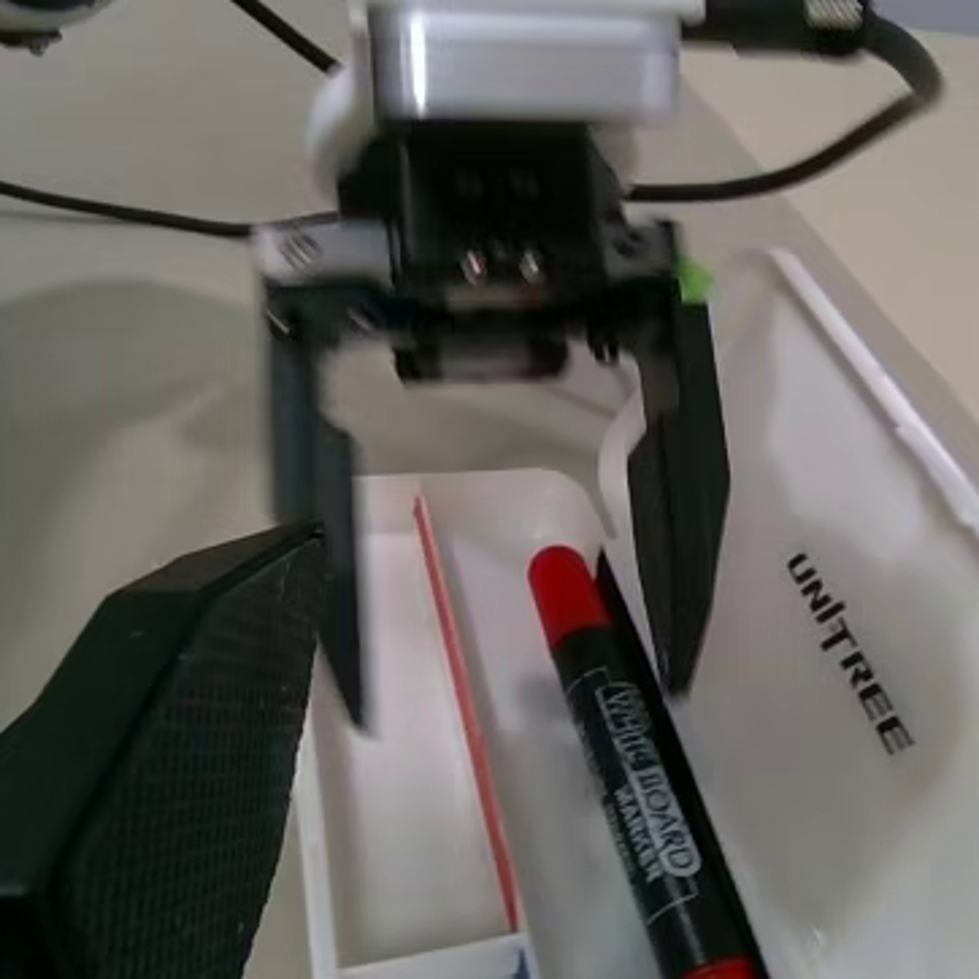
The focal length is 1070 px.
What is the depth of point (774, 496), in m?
0.255
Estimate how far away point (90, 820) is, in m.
0.059
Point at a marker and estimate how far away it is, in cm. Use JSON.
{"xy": [696, 945], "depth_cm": 21.8}
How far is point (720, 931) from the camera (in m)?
0.222
